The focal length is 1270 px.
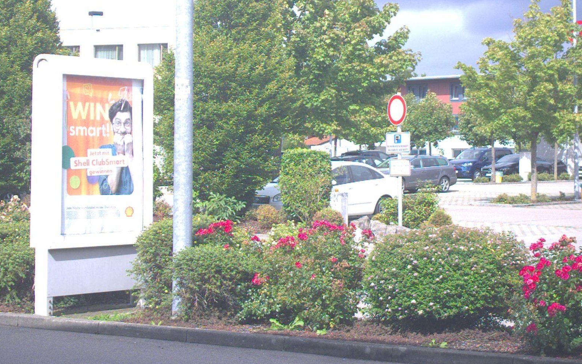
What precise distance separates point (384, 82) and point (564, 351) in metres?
23.8

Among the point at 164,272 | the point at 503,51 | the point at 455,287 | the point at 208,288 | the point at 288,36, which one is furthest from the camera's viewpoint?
the point at 503,51

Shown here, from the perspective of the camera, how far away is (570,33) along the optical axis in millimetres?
39041

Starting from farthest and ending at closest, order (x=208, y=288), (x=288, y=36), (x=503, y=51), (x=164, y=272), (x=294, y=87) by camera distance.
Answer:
1. (x=503, y=51)
2. (x=288, y=36)
3. (x=294, y=87)
4. (x=164, y=272)
5. (x=208, y=288)

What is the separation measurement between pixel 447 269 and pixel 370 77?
818 inches

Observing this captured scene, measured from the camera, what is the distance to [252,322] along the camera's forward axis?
38.7 ft

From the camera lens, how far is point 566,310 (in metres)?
9.16

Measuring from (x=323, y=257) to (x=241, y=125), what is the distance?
1531 centimetres

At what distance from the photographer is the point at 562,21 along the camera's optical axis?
38983 mm

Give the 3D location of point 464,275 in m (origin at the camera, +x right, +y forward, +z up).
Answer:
(1.39, 10.20, -0.74)

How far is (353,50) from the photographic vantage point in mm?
31174

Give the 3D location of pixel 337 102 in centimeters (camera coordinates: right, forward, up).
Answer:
(110, 2962, 185)

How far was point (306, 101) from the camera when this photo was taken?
27629 mm

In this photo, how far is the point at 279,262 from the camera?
11.6 metres

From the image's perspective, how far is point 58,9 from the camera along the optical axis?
3376cm

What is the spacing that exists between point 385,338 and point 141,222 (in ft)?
13.8

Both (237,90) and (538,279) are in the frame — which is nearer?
(538,279)

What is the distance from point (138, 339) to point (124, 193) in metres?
2.73

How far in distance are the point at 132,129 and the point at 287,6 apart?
1419cm

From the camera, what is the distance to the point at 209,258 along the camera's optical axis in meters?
11.5

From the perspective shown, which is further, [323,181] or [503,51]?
[503,51]

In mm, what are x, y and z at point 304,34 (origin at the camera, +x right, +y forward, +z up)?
(341, 33252, 3834)

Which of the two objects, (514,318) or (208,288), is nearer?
(514,318)
